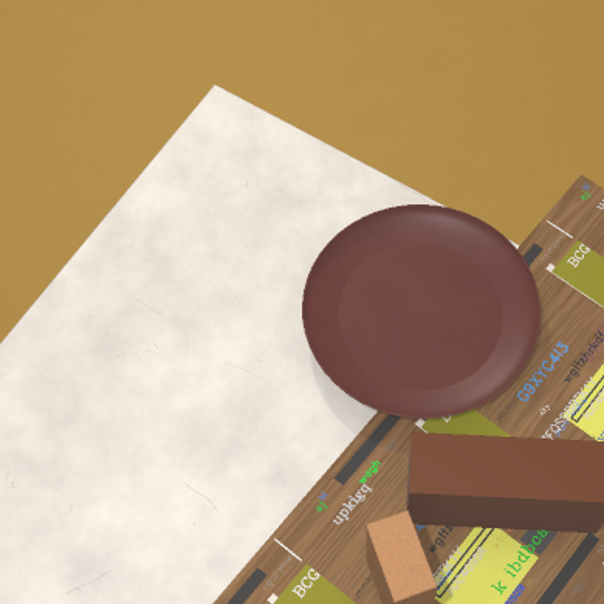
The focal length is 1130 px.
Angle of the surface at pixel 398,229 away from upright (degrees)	72°
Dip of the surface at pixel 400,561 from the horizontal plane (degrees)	0°
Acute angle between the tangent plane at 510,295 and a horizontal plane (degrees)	17°
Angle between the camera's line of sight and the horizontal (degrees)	63°
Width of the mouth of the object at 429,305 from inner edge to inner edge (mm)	211 mm
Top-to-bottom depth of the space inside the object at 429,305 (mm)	15 mm
